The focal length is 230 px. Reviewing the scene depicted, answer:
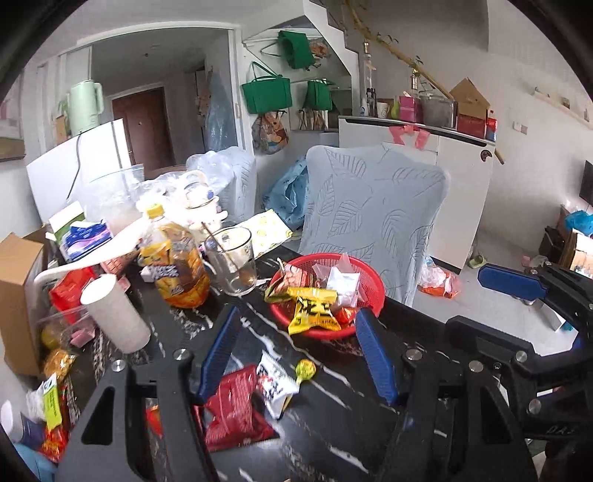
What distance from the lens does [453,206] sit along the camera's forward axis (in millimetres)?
1259

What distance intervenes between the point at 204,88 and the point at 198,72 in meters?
0.683

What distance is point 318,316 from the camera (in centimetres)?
28.3

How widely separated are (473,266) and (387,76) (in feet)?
5.900

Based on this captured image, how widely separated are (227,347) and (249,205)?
650mm

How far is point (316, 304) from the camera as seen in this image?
0.287 meters

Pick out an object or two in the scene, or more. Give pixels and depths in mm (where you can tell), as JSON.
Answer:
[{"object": "white paper cup", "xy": [115, 313], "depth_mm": 259}, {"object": "pale leaf-print cover", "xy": [374, 207], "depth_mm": 608}, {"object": "yellow packet", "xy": [313, 309], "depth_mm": 281}, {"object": "white packet", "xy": [276, 382], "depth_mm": 242}, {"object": "glass cup", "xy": [232, 259]}, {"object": "black marbled table", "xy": [334, 426], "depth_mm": 214}]

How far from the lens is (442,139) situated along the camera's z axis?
1089mm

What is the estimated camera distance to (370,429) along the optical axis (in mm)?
204

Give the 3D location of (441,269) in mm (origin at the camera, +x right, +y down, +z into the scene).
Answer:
(1025, 131, 1363)

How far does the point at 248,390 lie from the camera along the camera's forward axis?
0.722 feet

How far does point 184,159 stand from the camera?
3.035m

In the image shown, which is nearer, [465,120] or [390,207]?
[390,207]

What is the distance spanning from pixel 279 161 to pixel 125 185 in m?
1.779

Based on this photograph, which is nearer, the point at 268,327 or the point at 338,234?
the point at 268,327

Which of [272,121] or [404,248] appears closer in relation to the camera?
[404,248]

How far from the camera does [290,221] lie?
1.783m

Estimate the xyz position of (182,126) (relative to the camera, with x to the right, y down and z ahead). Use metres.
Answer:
(-1.692, -1.852, 2.716)
